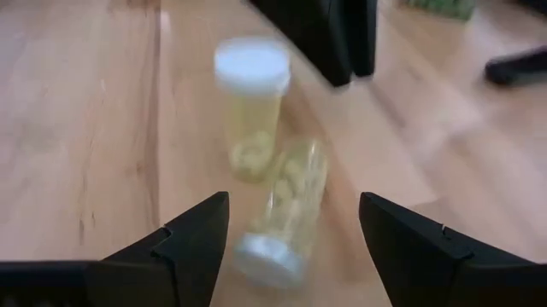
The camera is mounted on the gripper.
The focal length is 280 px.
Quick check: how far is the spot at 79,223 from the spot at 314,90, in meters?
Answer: approx. 0.149 meters
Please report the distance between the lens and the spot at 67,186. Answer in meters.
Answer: approx. 0.128 meters
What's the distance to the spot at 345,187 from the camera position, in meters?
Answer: approx. 0.137 meters
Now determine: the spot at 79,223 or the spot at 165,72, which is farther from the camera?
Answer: the spot at 165,72
